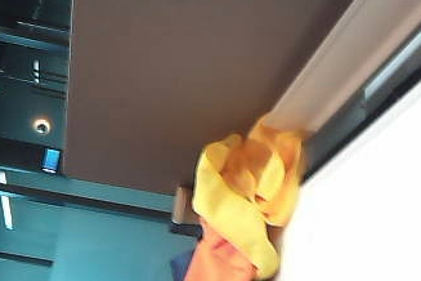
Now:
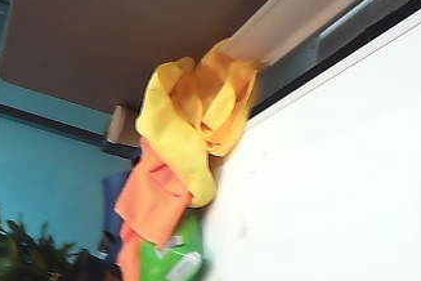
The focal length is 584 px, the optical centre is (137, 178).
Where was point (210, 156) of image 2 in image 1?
[268, 227]
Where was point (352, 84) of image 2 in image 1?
[388, 142]
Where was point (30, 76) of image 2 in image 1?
[93, 171]
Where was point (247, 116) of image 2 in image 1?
[299, 184]
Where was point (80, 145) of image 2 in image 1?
[159, 225]
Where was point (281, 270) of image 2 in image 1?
out of view
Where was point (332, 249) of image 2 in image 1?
out of view
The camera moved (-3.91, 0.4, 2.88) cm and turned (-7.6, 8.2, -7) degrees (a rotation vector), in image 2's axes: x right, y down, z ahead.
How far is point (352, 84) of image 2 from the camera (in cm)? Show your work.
Same point in image 1: (388, 142)
Lens distortion: small
Without the rotation = (388, 142) rotated by (7.6, -8.2, 7) degrees = (304, 92)
Disparity in x = 304 - 352 = -48 px
Pixels from centre = 304 - 137 = 167 px
Depth = (focal length * move right - pixels from centre * move ahead) / disparity = (584 * (-3.91) - 167 * 2.88) / (-48) = (-2283.44 - 480.96) / (-48) = -2764.4 / (-48) = 57.6 cm
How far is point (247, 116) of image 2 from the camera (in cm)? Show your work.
Same point in image 1: (299, 184)
Lens distortion: small
Without the rotation = (299, 184) rotated by (7.6, -8.2, 7) degrees = (215, 121)
Disparity in x = 215 - 247 = -32 px
Pixels from centre = 215 - 137 = 78 px
Depth = (focal length * move right - pixels from centre * move ahead) / disparity = (584 * (-3.91) - 78 * 2.88) / (-32) = (-2283.44 - 224.64) / (-32) = -2508.08 / (-32) = 78.4 cm
